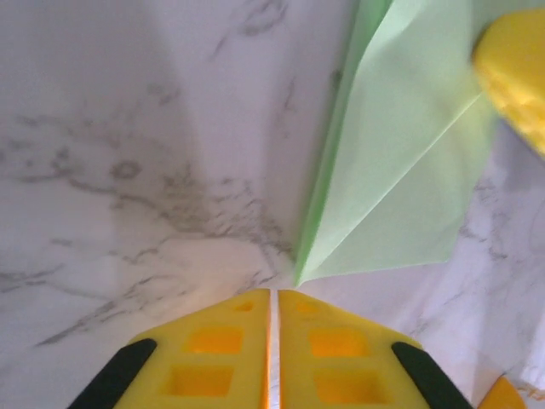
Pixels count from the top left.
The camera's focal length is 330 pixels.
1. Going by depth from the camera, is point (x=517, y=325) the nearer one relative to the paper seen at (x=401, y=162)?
No.
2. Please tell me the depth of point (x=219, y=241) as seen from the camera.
Approx. 85mm.
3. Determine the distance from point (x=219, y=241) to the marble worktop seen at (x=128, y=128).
Approx. 35mm.
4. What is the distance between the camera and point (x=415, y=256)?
Approx. 141mm.
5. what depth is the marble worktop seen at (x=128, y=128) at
Approx. 65mm.
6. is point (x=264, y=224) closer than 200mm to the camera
Yes.
